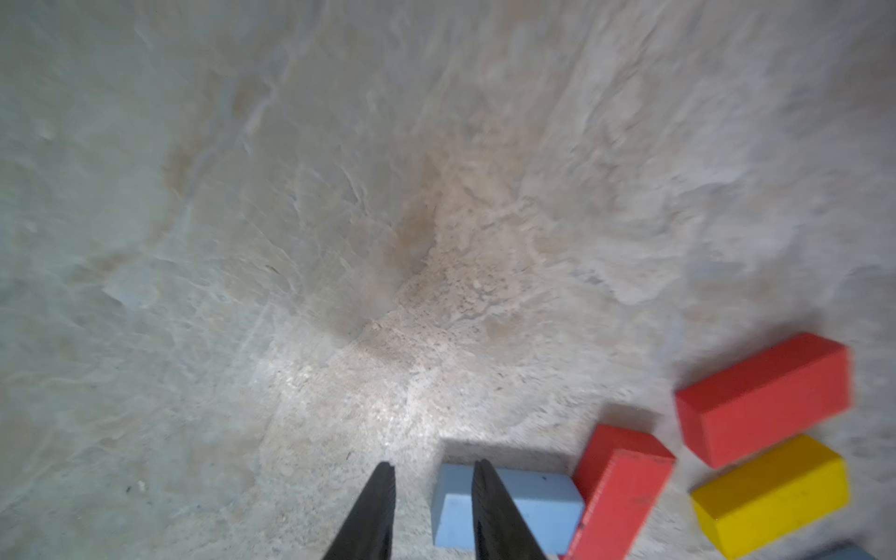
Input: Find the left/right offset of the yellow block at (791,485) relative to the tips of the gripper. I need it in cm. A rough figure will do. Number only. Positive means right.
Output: 16
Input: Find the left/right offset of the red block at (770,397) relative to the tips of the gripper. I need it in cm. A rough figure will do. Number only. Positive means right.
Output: 13
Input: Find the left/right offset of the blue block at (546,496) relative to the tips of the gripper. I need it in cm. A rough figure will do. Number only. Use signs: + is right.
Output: 4
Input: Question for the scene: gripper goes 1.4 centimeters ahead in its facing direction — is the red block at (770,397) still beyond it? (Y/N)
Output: Y
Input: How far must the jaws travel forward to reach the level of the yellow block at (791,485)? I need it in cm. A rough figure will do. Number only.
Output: 2
